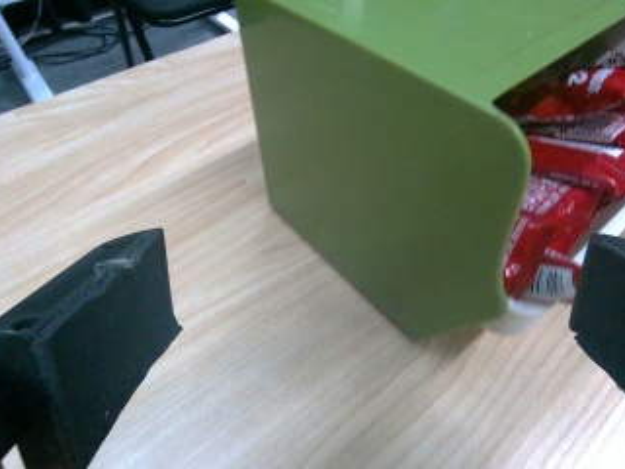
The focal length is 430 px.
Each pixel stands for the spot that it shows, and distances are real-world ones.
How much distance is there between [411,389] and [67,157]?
272 millimetres

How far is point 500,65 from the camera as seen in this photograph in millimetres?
116

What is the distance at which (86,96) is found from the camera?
1.146 feet

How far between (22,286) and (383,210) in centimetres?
20.0

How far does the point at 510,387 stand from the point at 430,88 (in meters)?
0.141

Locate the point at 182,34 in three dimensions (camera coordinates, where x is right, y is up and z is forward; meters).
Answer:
(-0.509, 0.788, 1.686)

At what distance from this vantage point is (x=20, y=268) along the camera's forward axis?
0.793ft

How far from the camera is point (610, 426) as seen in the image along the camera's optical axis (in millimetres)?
171

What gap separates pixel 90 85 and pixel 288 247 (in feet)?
0.807

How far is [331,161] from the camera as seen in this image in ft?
0.569

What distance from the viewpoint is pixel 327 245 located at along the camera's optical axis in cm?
22.0

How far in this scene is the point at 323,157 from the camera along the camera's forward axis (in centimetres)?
17.7

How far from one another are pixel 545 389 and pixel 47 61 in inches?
77.43

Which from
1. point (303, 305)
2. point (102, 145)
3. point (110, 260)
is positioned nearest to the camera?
point (110, 260)

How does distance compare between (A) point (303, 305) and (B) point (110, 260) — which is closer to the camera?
(B) point (110, 260)

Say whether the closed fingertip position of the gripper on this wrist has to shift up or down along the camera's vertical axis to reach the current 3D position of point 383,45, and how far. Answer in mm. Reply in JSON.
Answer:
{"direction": "up", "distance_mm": 63}

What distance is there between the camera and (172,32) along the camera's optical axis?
1.708 meters

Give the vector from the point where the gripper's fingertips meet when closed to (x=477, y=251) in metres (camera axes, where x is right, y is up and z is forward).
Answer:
(0.037, 0.002, 0.018)

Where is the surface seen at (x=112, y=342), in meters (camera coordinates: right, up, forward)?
(-0.033, -0.018, 0.071)

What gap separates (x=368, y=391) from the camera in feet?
0.616

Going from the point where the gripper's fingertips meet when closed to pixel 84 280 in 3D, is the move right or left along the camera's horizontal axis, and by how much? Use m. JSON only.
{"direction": "left", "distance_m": 0.052}

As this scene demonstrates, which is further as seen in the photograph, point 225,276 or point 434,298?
point 225,276

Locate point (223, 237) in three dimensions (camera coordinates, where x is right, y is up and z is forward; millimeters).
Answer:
(-51, -2, 249)

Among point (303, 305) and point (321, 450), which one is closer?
point (321, 450)

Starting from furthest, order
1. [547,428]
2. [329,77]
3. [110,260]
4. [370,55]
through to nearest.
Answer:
[547,428] → [329,77] → [370,55] → [110,260]

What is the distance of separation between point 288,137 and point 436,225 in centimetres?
8.5

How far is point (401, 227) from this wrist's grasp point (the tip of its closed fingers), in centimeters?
5.0
